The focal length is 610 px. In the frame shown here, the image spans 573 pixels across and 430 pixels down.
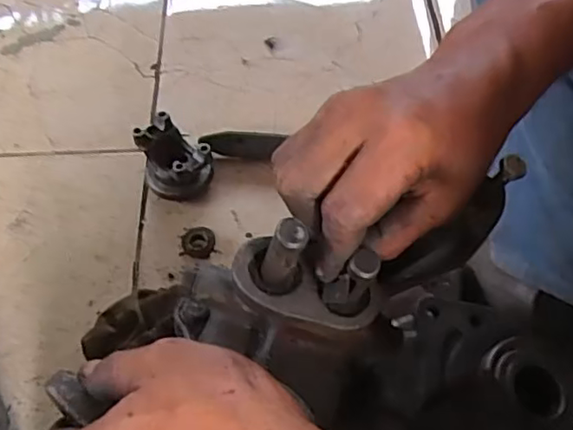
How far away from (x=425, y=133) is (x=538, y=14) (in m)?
0.10

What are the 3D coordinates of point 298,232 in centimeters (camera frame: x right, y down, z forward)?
(0.6, 0.8, 28.5)

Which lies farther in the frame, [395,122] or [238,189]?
[238,189]

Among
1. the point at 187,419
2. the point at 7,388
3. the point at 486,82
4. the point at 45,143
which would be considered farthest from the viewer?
the point at 45,143

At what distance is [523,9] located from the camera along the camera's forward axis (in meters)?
0.31

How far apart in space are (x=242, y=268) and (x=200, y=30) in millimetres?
625

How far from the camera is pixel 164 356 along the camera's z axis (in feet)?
0.82

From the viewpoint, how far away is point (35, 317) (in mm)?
656

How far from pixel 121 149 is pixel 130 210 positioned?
3.67 inches

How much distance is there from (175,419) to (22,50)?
31.28 inches

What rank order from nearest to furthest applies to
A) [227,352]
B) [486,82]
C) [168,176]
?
[227,352] → [486,82] → [168,176]

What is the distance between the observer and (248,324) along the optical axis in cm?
35.3

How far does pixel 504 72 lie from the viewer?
11.64 inches

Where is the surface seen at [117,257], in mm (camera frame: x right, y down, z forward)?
(-188, 48, 690)

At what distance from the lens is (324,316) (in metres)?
0.32

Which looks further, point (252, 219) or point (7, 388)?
point (252, 219)

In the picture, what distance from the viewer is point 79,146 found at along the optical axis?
0.79 m

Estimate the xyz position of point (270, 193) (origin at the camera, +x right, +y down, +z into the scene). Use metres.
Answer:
(-0.018, -0.025, 0.734)

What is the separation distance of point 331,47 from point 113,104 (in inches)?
12.23

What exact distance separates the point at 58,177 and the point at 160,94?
0.547ft

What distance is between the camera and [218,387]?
23.4 cm

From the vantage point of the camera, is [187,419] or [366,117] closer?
[187,419]

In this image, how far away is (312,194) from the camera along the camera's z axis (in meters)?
0.29
